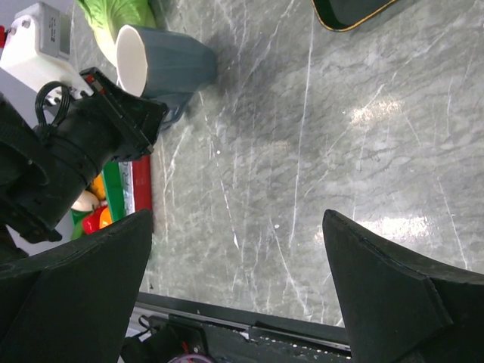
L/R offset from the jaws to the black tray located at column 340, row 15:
9.8cm right
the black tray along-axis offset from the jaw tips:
23.8cm
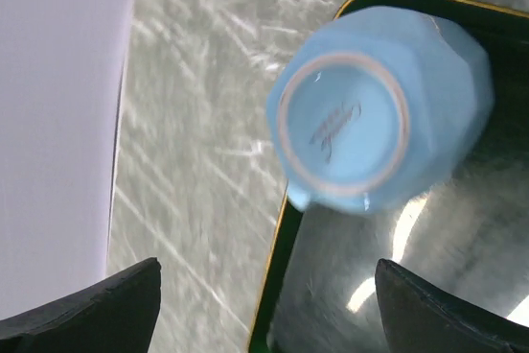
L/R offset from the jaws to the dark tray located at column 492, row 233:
12.9cm right
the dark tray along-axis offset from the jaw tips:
5.6cm
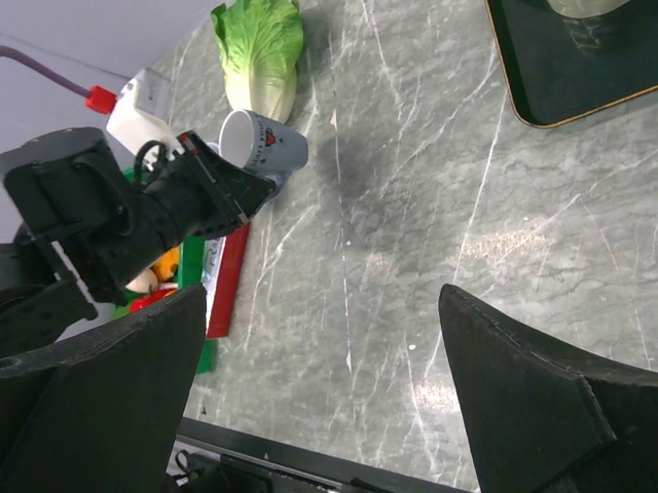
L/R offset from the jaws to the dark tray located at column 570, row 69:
20.5cm right
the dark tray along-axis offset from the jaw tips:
25.9cm
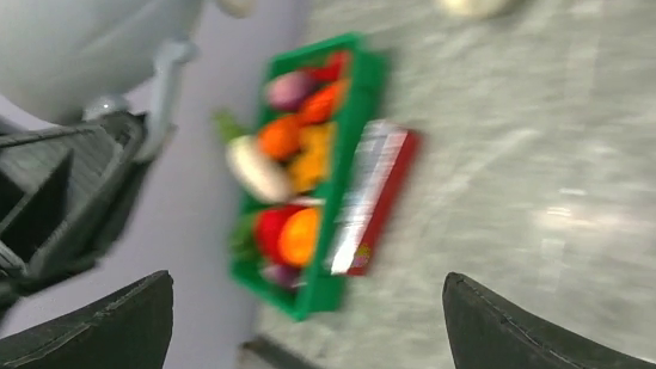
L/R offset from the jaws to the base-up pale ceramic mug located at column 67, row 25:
9.2cm left
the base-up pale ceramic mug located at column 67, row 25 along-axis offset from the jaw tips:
8.8cm
